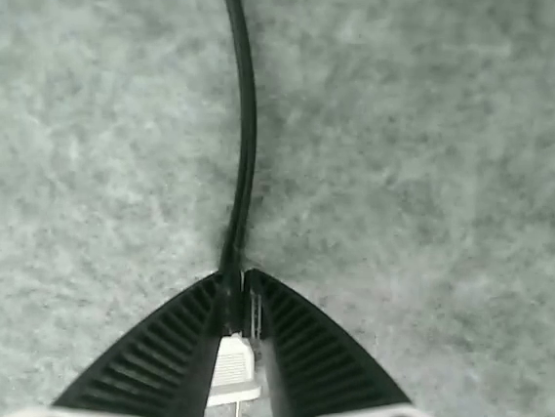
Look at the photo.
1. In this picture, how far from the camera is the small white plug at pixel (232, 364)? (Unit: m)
From the viewpoint of this photo, the small white plug at pixel (232, 364) is 0.133 metres away.
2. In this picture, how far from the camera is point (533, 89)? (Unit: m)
From the viewpoint of this photo, point (533, 89) is 0.106 metres away.
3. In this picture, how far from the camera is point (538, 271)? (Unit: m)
From the viewpoint of this photo, point (538, 271) is 0.124 metres away.
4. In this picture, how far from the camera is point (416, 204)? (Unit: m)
From the viewpoint of this photo, point (416, 204) is 0.118 metres away.
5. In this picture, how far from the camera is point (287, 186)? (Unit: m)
From the viewpoint of this photo, point (287, 186) is 0.118 metres away.
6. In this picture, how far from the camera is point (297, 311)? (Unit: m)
From the viewpoint of this photo, point (297, 311) is 0.109 metres away.
